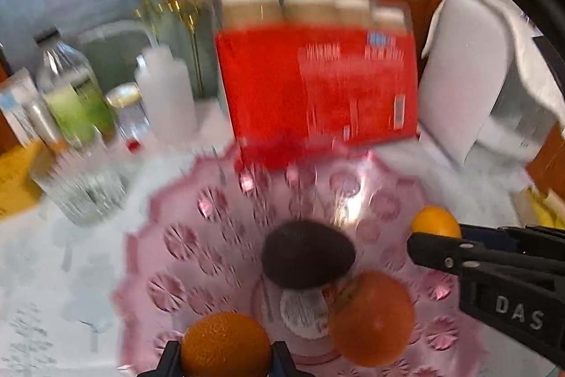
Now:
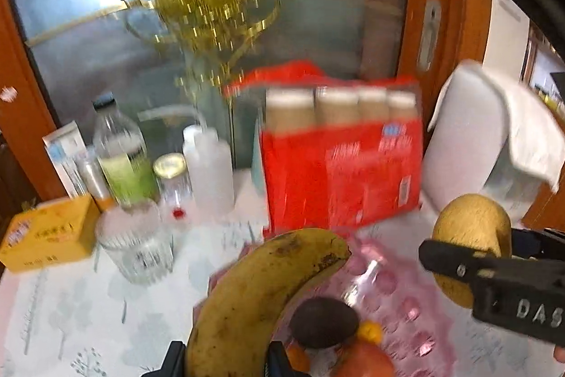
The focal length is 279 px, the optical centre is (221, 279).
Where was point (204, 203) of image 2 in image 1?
[161, 130]
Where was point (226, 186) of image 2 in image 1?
[185, 109]
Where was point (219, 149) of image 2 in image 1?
[174, 68]
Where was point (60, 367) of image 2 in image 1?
[1, 329]
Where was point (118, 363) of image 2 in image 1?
[57, 318]
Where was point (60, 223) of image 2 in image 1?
[6, 172]
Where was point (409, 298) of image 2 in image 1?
hidden
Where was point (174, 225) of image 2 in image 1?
[129, 159]
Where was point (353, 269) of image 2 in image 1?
[342, 188]
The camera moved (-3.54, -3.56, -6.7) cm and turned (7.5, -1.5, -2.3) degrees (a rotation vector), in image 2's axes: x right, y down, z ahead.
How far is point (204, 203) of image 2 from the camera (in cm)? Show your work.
In image 1: (161, 130)
Lens distortion: too large to triangulate
Estimated depth ≈ 39.9 cm
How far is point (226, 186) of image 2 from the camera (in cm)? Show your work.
In image 1: (185, 109)
Lens distortion: too large to triangulate
Estimated depth ≈ 38.5 cm
